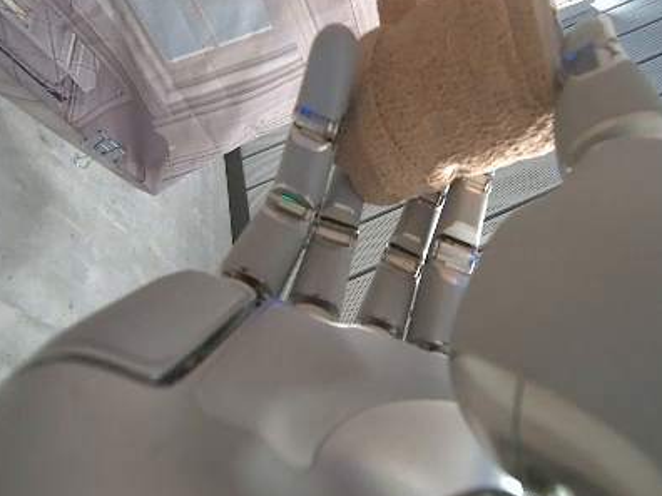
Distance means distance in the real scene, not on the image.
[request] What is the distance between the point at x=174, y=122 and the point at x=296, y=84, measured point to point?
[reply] 21.4 cm.
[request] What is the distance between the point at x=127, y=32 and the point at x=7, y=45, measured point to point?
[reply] 14.6 cm.
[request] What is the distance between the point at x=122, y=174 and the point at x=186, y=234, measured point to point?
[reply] 43.3 cm.
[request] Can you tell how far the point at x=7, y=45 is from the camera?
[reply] 57.6 cm.
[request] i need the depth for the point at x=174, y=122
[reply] 66.5 cm.
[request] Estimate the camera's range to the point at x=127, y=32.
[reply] 57.9 cm.
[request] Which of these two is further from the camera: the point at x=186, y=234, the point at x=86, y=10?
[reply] The point at x=186, y=234.
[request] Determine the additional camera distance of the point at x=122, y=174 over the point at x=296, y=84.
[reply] 16.2 cm.
